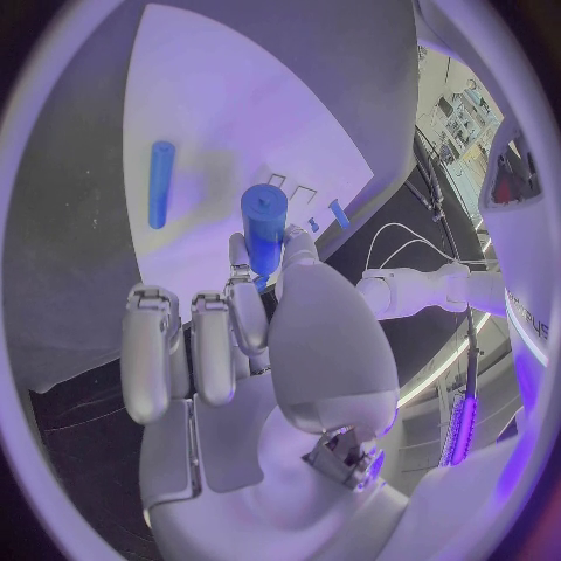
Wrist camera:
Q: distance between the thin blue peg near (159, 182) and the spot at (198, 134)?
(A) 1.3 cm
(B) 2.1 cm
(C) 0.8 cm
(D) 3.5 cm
D
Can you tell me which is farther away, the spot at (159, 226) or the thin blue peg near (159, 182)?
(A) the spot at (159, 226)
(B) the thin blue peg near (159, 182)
A
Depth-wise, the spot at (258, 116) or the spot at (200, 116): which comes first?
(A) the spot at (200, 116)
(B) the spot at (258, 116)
A
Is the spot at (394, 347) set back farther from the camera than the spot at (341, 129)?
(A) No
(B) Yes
B
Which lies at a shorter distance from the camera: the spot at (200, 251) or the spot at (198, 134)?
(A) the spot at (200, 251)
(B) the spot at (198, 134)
B
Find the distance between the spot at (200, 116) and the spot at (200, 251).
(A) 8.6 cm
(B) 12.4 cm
B
